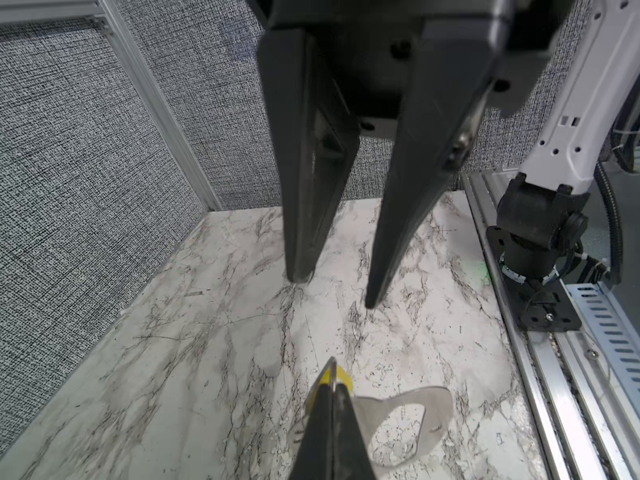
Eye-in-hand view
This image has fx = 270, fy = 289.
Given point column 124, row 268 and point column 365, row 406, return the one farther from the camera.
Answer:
Looks like point column 124, row 268.
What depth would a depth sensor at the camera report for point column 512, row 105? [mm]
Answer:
Roughly 105 mm from the viewpoint.
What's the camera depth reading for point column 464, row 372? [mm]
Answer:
327 mm or so.
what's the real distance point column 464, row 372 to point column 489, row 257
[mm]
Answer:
About 204 mm.
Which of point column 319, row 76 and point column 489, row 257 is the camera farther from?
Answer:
Point column 489, row 257.
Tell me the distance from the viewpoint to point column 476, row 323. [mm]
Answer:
Somewhere near 368 mm.
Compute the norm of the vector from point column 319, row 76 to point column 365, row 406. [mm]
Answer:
Best guess: 345 mm.
